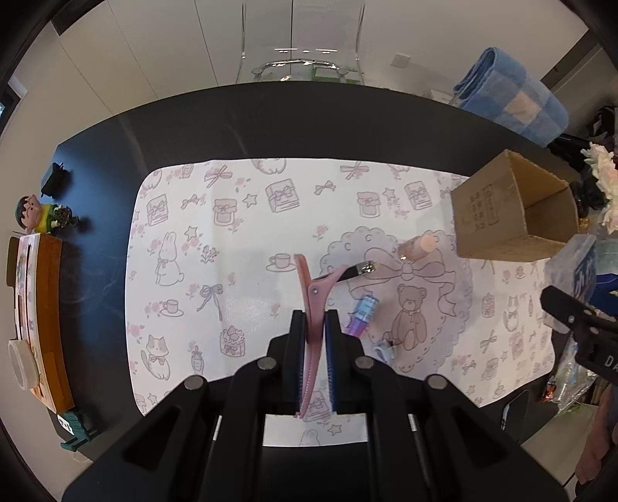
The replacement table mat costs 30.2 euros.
> How far is the small tube seen at (361, 315) from me, looking through this camera? Use inches. Tell me briefly.
Approximately 10.5 inches.
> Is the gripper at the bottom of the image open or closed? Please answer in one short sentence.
The gripper appears to be closed around the pink object.
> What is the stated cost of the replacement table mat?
30.2 euros
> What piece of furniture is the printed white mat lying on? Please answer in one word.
Table
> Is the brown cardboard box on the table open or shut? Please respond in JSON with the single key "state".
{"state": "open"}
